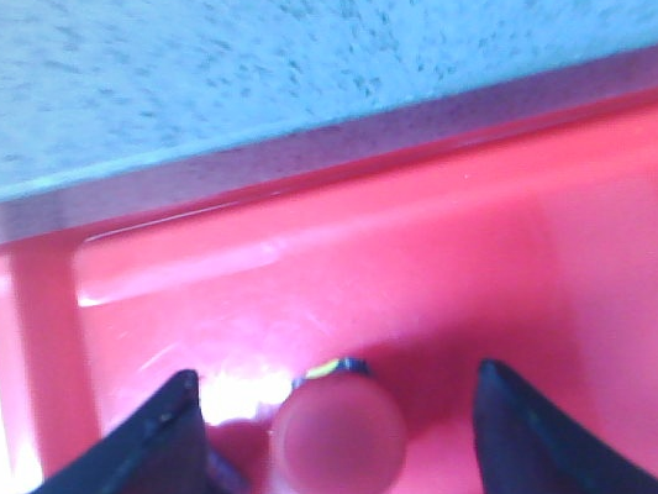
The depth at the spot at (411, 24) is 16.1 centimetres.
The depth at the glossy red plastic tray at pixel (463, 262) is 24.6 centimetres.
The depth at the spot at (85, 187) is 16.7 centimetres.
The depth at the red mushroom-head push button at pixel (337, 443) is 16.5 centimetres.
